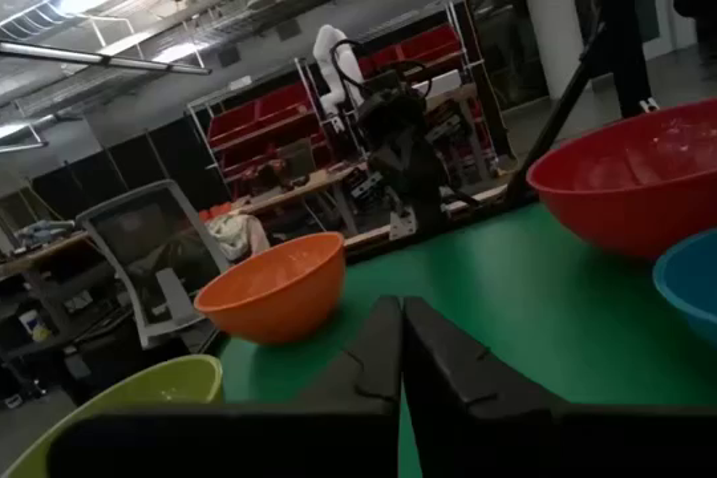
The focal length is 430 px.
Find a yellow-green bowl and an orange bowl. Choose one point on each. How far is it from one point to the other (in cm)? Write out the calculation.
Yellow-green bowl: pixel (181, 380), depth ~ 44.3 cm
Orange bowl: pixel (270, 300), depth ~ 51.5 cm
Difference in the image plane ~ 10.6 cm
Depth difference = 51.5 - 44.3 = 7.2 cm
Straight-line distance = sqrt(difference in the image plane**2 + depth difference**2) = sqrt(10.6**2 + 7.2**2) = 12.8 cm
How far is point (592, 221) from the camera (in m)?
0.422
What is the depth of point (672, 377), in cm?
29.8
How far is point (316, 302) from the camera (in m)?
0.553
